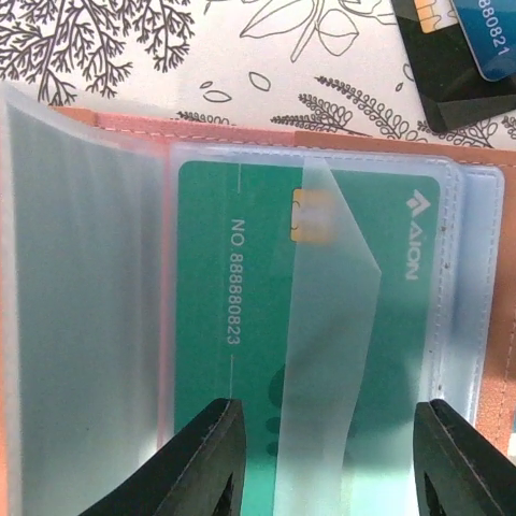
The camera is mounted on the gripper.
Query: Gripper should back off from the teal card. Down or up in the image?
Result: down
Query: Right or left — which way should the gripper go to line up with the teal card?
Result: left
